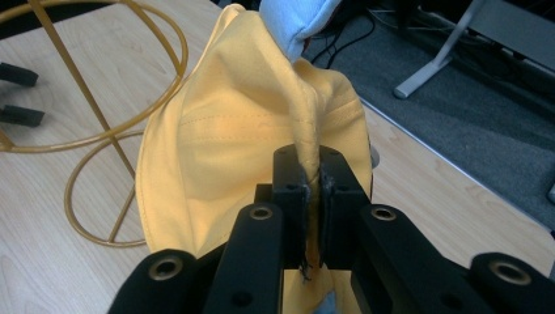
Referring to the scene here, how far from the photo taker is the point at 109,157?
36.5 centimetres

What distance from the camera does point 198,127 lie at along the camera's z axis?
16.3 cm

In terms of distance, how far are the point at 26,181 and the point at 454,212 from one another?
20.97 inches

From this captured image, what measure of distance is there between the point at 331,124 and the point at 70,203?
0.330 meters

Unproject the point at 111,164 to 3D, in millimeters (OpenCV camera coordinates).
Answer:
(-210, 10, 361)

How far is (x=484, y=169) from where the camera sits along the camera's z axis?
1.186m

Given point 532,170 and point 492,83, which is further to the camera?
point 492,83

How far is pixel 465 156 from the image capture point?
47.74 inches

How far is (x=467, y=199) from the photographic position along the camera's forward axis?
1.248ft

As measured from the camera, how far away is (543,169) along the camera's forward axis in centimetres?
121.5

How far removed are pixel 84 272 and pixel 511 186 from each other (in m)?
1.438

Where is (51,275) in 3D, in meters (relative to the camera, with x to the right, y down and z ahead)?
(-0.227, 0.120, 0.285)

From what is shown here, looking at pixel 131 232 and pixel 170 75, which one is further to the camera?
pixel 170 75

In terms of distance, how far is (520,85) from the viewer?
1522 mm

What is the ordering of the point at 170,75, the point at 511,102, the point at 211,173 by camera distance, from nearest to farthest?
the point at 211,173, the point at 170,75, the point at 511,102

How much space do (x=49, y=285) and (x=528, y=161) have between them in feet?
5.352

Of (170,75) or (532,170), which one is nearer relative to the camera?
(170,75)

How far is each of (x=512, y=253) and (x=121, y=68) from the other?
24.06 inches

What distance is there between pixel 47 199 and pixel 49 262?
0.249 ft

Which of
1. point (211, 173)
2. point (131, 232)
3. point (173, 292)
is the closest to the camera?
point (173, 292)

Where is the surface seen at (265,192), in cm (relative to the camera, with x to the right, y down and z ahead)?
(-0.4, 1.1, 8.9)

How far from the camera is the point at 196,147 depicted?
16.3 centimetres

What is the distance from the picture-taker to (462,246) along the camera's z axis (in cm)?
34.2
